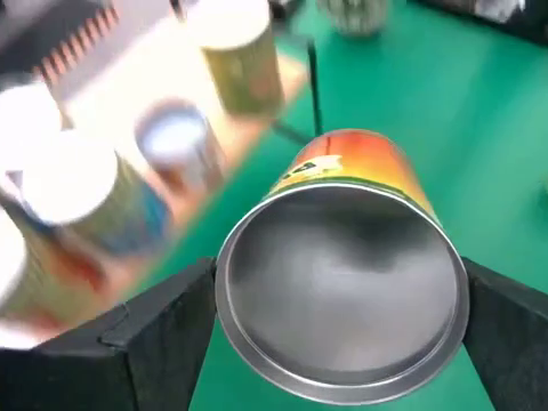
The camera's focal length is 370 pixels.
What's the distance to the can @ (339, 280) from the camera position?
11.6 cm
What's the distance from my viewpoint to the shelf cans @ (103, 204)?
25.4 cm
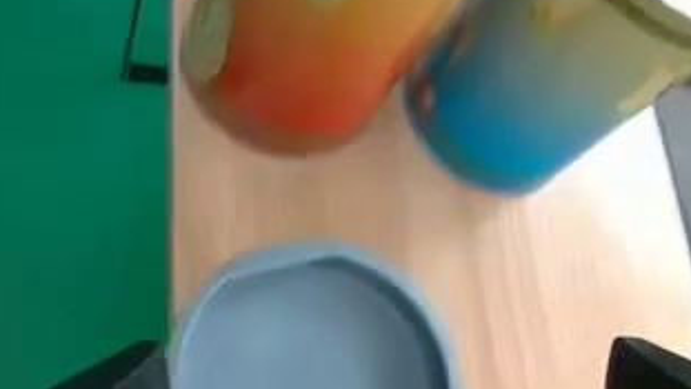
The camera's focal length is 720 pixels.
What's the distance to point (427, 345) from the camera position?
14.4 cm
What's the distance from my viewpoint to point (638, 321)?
24.5 cm
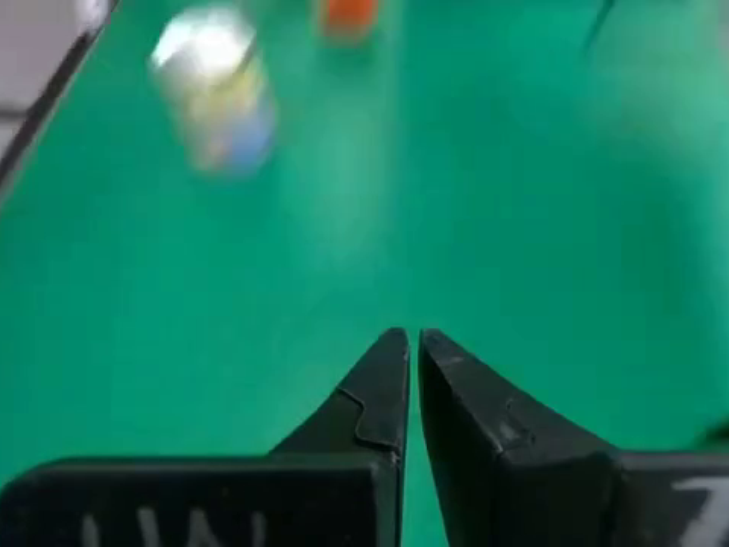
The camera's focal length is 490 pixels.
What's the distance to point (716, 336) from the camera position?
34.7 cm
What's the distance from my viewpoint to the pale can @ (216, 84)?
35.4 cm
